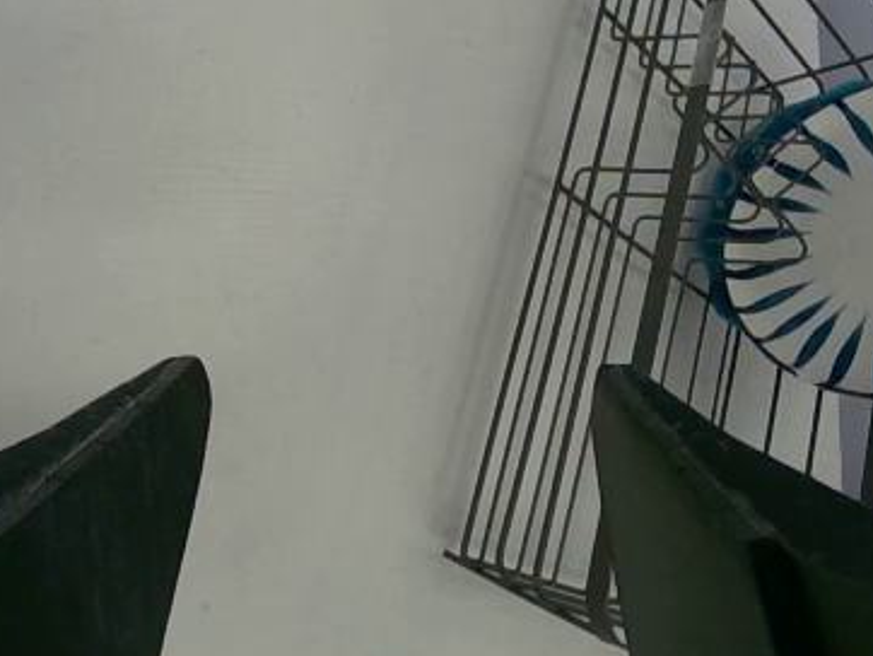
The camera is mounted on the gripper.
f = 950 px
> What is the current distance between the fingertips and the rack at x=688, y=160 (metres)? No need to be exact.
Looks like 0.29 m.
